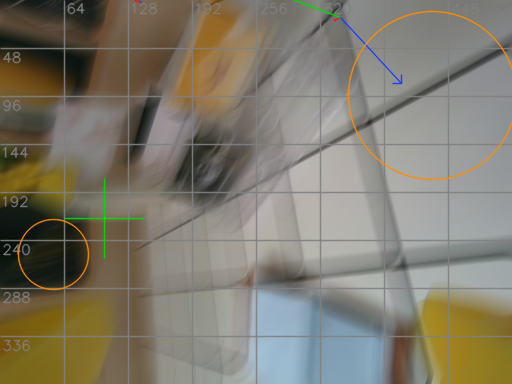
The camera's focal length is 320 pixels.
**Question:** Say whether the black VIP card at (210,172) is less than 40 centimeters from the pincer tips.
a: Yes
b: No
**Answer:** a

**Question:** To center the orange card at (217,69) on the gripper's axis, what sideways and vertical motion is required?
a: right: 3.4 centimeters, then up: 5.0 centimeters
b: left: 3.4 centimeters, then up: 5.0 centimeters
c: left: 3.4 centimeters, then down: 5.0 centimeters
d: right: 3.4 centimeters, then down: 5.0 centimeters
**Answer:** b

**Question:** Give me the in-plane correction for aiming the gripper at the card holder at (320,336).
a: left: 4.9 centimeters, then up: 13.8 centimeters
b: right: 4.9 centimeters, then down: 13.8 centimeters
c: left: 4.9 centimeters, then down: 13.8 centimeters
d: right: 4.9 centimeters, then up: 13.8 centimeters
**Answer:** b

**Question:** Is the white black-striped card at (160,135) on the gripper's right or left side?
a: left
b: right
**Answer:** a

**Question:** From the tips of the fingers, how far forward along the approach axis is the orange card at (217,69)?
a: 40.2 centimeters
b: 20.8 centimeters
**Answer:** b

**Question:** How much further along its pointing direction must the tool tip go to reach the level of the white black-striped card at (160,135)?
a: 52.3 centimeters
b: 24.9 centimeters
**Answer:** b

